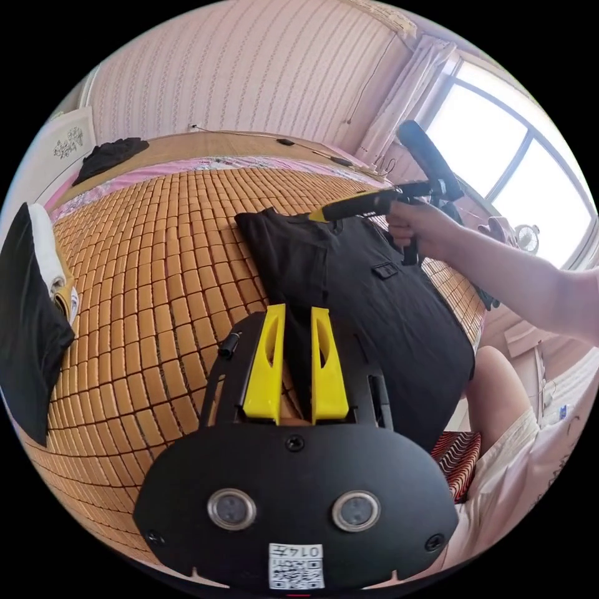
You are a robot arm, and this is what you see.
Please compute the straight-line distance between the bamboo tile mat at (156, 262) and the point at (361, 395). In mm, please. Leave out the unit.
330
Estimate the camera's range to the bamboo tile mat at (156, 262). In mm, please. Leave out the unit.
225
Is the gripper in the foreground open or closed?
The gripper is open, with a gap between its yellow jaws.
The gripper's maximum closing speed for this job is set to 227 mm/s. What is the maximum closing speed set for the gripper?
227 mm/s
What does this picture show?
A fisheye view of a bed covered with a brown tiled mat, where a person holds a gripper tool over a dark garment, with a black and yellow gripper in the foreground.
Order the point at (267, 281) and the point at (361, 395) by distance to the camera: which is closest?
point at (361, 395)
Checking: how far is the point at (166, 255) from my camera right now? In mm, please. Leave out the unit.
239
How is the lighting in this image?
Bright daylight, with the window overexposed.
